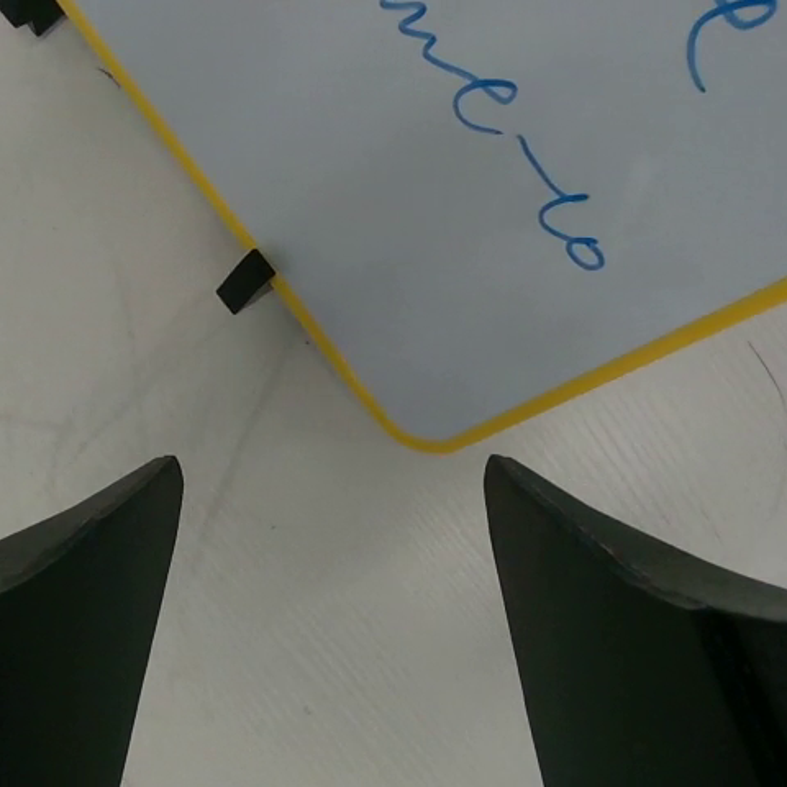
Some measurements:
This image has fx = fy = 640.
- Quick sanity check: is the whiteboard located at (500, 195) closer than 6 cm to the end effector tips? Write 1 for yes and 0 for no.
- 0
